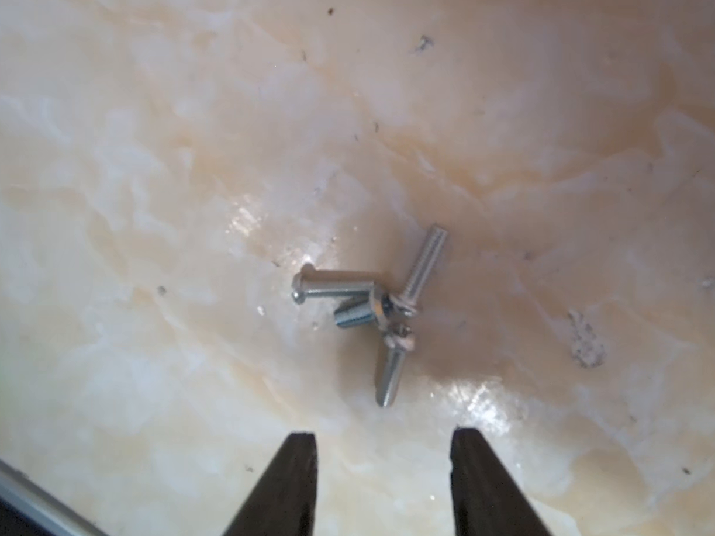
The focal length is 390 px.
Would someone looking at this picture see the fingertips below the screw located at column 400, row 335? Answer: Yes.
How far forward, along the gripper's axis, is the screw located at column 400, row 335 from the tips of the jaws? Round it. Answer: Still 1 inch.
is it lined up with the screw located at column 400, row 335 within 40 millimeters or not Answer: yes
